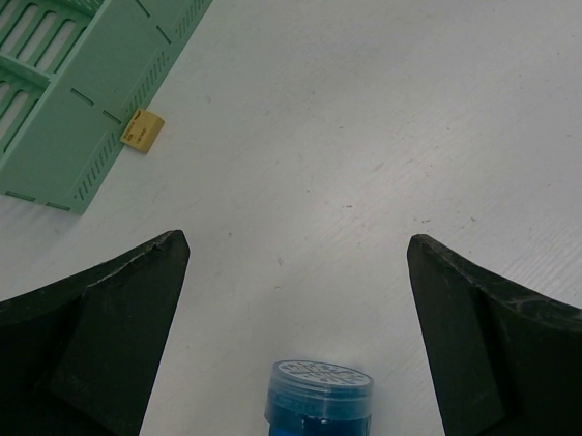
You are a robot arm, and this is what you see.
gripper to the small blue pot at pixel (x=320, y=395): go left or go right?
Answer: right
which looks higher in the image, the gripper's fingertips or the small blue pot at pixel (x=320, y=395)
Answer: the gripper's fingertips
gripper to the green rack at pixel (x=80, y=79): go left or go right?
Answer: left
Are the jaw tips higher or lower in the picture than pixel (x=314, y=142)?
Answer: lower
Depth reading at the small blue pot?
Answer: 22.3 cm
